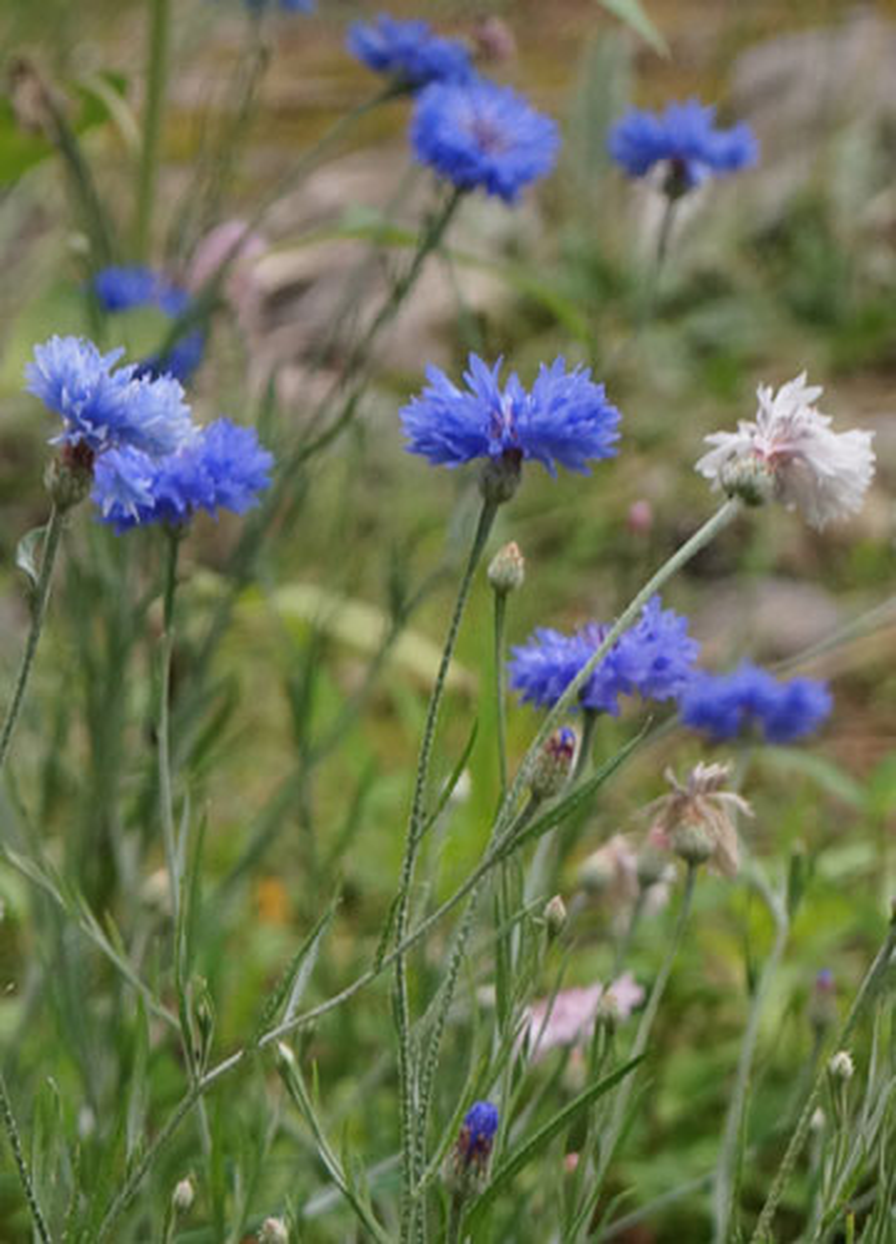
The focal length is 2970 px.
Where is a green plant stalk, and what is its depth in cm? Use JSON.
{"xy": [464, 889], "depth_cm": 57.1}
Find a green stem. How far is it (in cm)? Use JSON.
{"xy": [645, 1031], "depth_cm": 68.6}
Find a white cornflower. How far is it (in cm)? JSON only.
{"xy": [792, 456], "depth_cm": 62.0}
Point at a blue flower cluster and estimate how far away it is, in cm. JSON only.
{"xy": [511, 419], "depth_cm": 60.2}
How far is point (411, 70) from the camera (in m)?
0.924
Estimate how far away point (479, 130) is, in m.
0.837
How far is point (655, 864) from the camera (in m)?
0.717
